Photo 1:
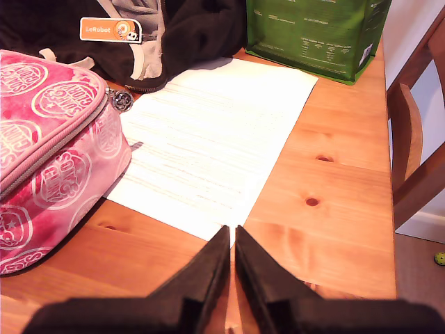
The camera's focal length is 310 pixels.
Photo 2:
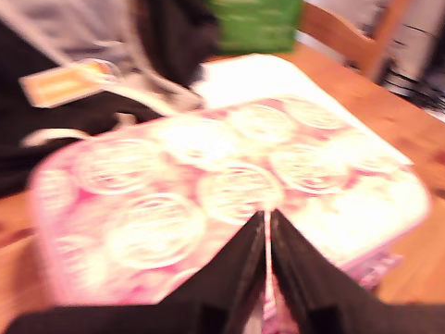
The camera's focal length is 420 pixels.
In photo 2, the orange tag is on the left.
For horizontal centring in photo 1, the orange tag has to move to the right.
